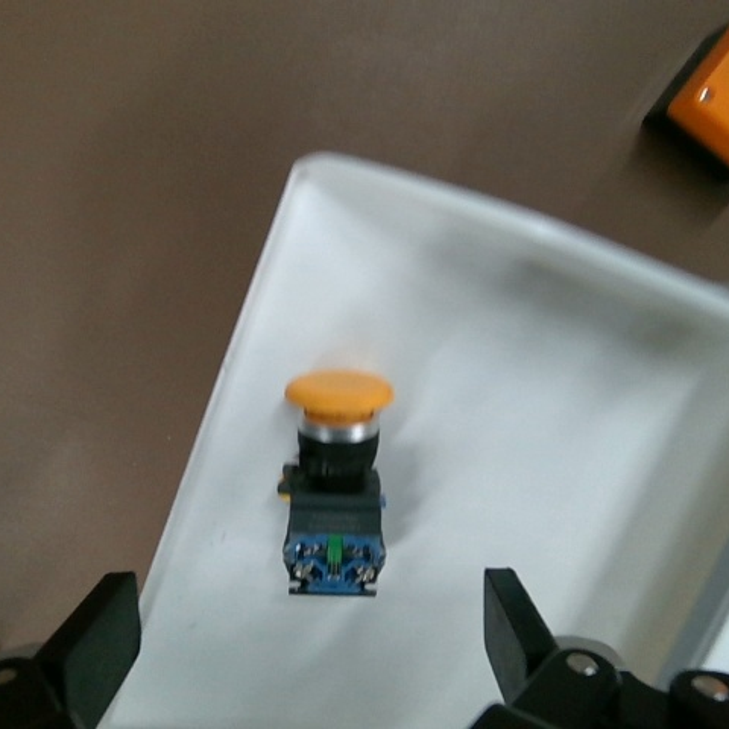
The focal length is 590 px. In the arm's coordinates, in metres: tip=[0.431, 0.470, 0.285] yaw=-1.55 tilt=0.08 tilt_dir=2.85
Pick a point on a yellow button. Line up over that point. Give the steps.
Yellow button: at (334, 486)
Where the gripper would land: (329, 455)
Offset right in the picture ≈ 0.003 m
Offset up in the picture ≈ -0.015 m
Picture right, in the arm's axes = (cos(yaw), sin(yaw)) = (cos(-1.55), sin(-1.55)) = (0.021, -1.000)
Picture up, in the arm's axes = (-sin(yaw), cos(yaw)) = (1.000, 0.021)
Move = offset right × picture right + offset up × picture up = 0.003 × (0.021, -1.000) + (-0.015) × (1.000, 0.021) = (-0.015, -0.003) m
New position = tip + move = (0.431, 0.470) + (-0.015, -0.003) = (0.416, 0.467) m
Length of the move = √((-0.015)² + (-0.003)²) = 0.015 m
Lined up before moving (within 0.02 m)? 0.015 < 0.02, so yes
